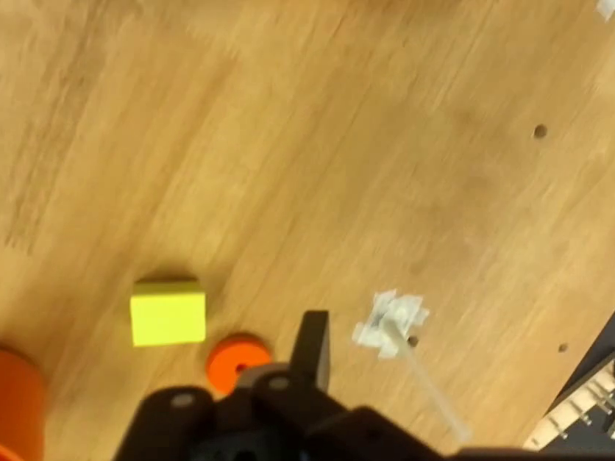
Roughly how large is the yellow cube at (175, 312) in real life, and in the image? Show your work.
Actual size ≈ 3.4 cm
Opposite edges: (131, 314), (204, 312)
Size in pixels = √((204 - 131)² + (314 - 312)²) = 73 px
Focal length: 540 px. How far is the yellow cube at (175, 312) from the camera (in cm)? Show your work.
Distance from the camera = focal length · actual size / size in pixels = 540 · 3.4 / 73 = 25.2 cm
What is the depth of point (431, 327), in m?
0.364
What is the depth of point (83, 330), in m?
0.284
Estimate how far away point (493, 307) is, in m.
0.376
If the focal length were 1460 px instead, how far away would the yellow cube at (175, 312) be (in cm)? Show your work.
Distance from the camera = focal length · actual size / size in pixels = 1460 · 3.4 / 73 = 68.0 cm
